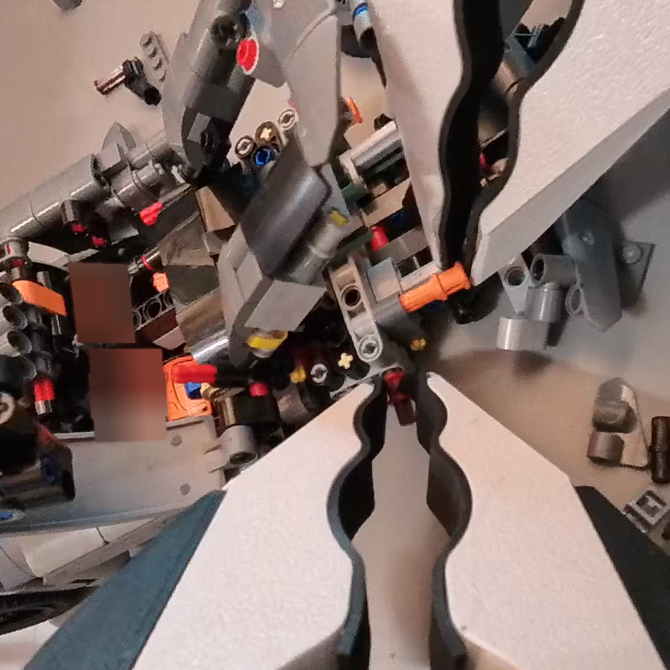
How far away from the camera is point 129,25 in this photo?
0.978 ft

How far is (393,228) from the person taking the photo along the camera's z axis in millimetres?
164

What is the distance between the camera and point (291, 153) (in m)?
0.11

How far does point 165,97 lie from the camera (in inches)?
6.26

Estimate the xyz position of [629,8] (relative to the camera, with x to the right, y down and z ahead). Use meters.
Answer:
(0.045, -0.047, 0.088)

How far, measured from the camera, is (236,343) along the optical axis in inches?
5.30

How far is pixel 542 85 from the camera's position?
0.333 ft

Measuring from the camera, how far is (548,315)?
0.447ft

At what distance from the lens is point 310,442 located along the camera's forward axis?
0.346ft

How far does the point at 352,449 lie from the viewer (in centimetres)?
10.2
